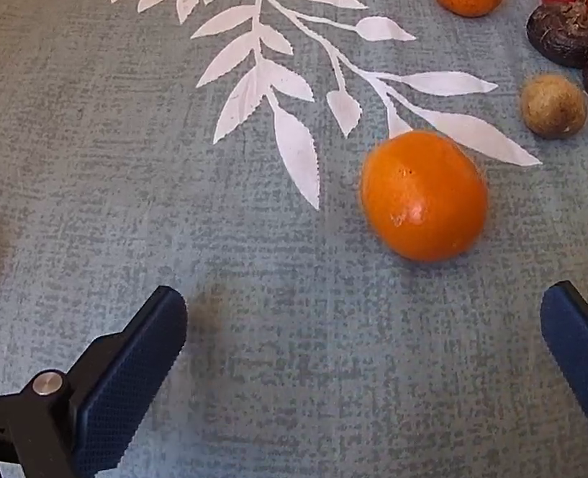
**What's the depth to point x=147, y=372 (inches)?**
Around 3.8 in.

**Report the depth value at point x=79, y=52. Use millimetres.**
Estimated at 184 mm.

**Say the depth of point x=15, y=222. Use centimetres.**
Somewhere near 14.4 cm.

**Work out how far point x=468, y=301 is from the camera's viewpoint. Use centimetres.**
About 12.7 cm from the camera.

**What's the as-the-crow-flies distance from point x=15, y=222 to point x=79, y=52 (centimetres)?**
Somewhere around 9.2 cm.

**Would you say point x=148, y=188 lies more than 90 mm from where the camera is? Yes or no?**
yes

